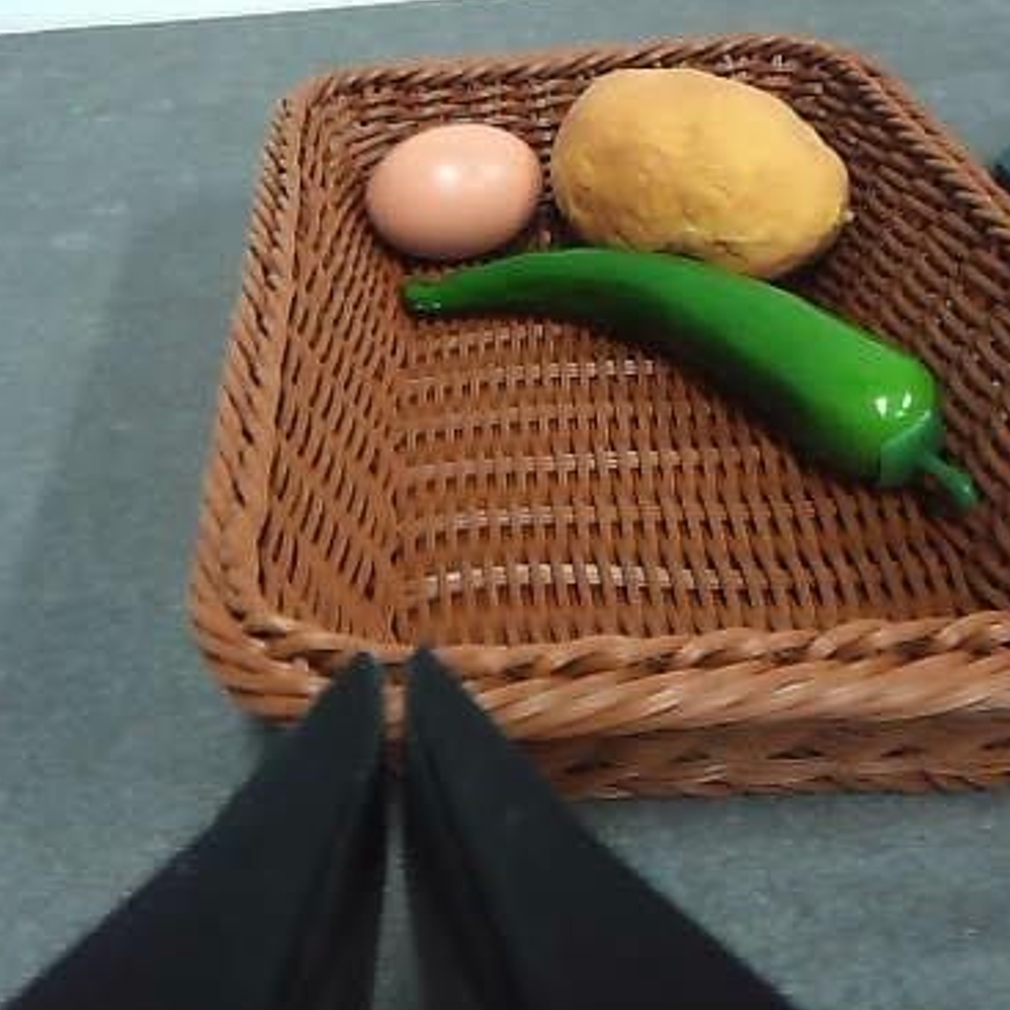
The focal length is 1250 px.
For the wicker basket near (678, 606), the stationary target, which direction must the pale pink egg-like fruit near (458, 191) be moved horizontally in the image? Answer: Right
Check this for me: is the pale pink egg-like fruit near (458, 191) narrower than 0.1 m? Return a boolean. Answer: True
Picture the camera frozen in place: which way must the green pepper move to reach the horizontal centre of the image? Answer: Left
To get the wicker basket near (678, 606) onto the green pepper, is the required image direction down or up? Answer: Up
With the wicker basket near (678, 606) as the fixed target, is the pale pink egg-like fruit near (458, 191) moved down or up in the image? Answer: Down
